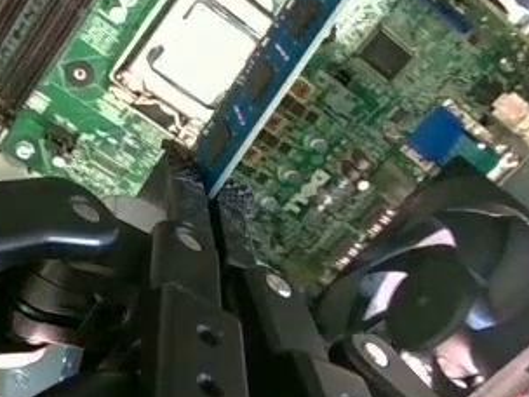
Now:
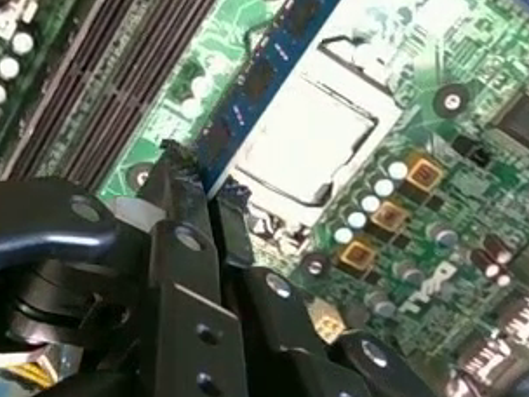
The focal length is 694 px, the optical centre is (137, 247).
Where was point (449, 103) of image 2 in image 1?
hidden
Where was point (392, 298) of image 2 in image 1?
[277, 197]
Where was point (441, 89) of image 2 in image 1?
hidden
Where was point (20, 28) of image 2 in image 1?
out of view
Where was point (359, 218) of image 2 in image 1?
hidden
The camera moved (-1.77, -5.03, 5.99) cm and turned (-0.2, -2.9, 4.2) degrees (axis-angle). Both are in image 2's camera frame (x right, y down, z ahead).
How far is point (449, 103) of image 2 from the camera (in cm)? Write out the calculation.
Same point in image 1: hidden, so can't triangulate
Estimated depth ~ 22.8 cm
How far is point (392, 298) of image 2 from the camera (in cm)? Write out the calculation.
Same point in image 1: (277, 197)
Lens distortion: small
Without the rotation = (277, 197) rotated by (0.2, 2.9, -4.2) degrees = (310, 182)
Shift in y = 182 - 298 = -116 px
Pixels from centre = 182 - 247 = -65 px
Depth = (focal length * move down - pixels from centre * move ahead) / shift = (694 * (-5.03) - (-65) * 5.99) / (-116) = (-3490.82 - (-389.35)) / (-116) = -3101.47 / (-116) = 26.7 cm
